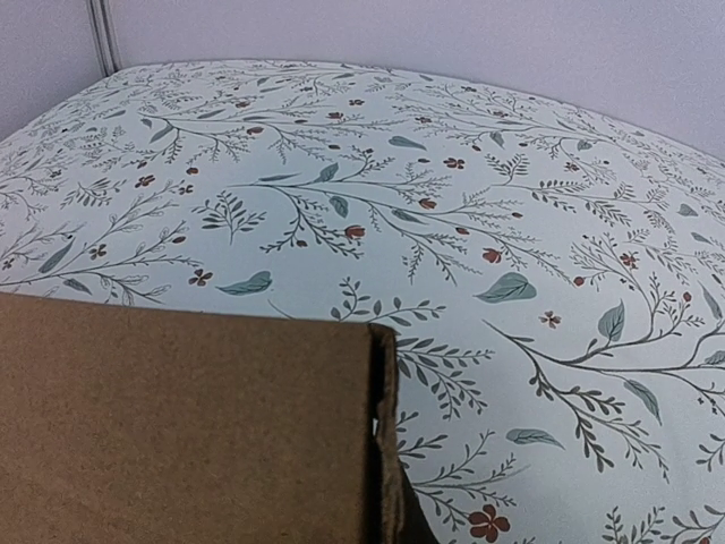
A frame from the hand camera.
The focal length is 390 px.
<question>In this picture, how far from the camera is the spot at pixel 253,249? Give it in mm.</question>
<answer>About 205 mm.</answer>
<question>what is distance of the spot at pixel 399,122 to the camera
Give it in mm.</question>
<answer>Close to 324 mm.</answer>
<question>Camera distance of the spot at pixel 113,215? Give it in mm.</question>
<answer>Maybe 229 mm.</answer>
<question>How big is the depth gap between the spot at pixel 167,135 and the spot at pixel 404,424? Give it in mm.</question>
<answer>The spot at pixel 167,135 is 177 mm farther back.</answer>
